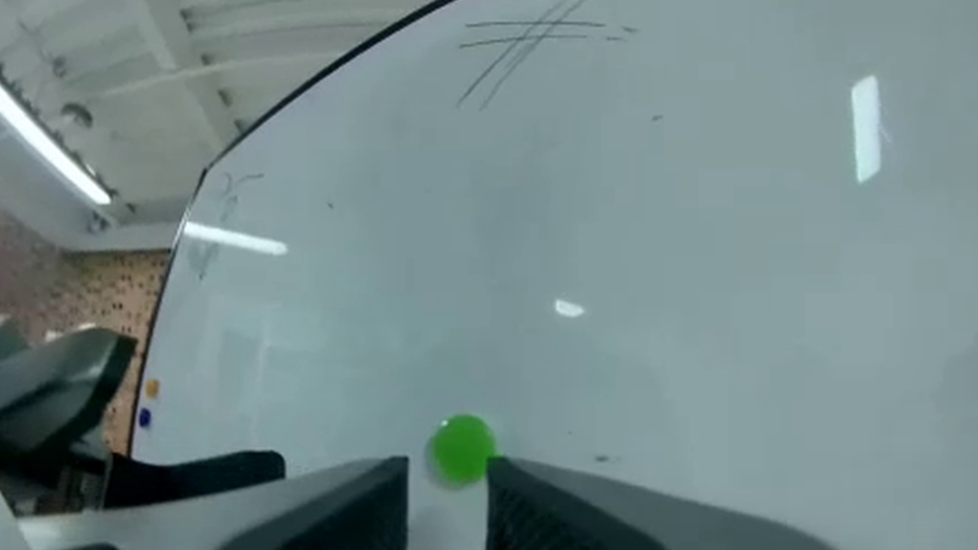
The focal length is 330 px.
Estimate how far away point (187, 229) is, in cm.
48.6
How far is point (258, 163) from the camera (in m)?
0.40
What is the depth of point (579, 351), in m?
0.14
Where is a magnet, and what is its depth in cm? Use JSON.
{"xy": [462, 451], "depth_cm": 14.6}
